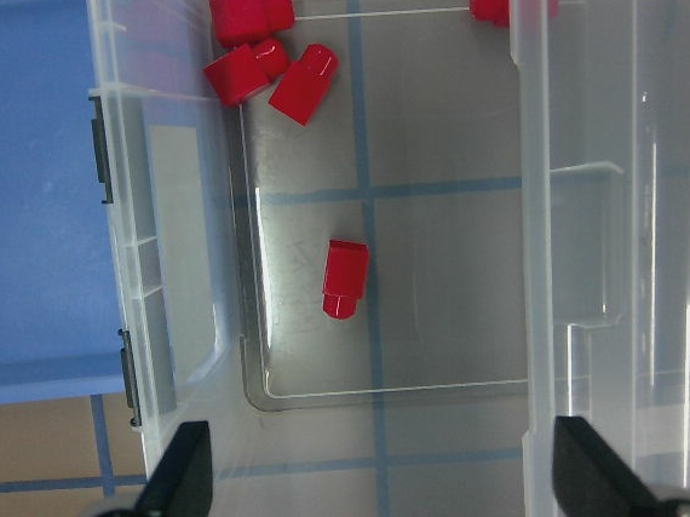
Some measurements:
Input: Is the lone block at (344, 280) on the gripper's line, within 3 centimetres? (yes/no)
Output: Yes
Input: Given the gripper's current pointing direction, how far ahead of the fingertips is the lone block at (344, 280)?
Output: Along where the gripper points, the separation between its tips and the lone block at (344, 280) is 0.26 metres.
